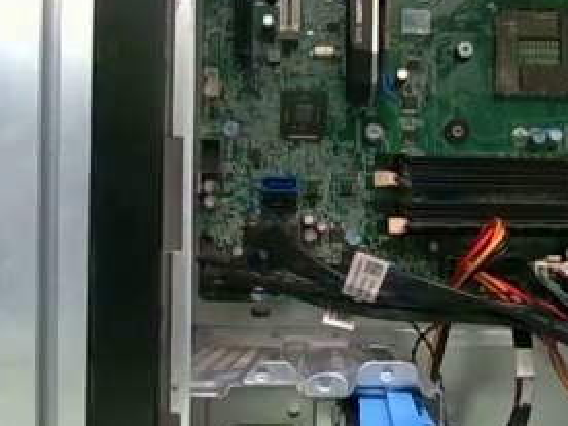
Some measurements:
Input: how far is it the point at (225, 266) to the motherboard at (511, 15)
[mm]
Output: Approximately 177 millimeters.
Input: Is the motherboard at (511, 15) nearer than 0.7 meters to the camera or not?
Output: Yes.
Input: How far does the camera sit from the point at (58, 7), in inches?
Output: Roughly 15.9 inches from the viewpoint.
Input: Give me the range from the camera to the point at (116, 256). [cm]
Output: Somewhere near 22.1 centimeters.
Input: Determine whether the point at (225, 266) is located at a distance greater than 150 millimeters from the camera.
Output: Yes.
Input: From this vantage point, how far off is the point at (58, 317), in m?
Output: 0.395 meters.
